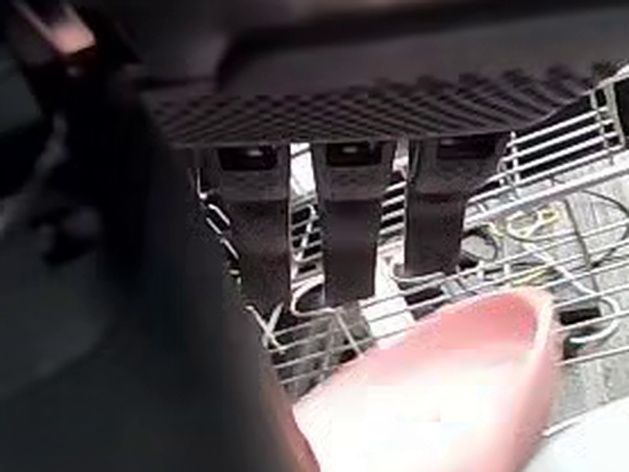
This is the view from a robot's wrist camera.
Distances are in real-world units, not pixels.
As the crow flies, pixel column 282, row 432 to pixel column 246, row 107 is 1.4 inches.
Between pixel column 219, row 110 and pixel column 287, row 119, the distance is 0.3 inches.
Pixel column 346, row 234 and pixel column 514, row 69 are 4.1 inches apart.
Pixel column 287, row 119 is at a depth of 3.3 inches.
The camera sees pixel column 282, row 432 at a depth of 2.8 inches.
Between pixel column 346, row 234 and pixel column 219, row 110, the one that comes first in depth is pixel column 219, row 110.
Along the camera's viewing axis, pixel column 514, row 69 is 2.5 inches out.
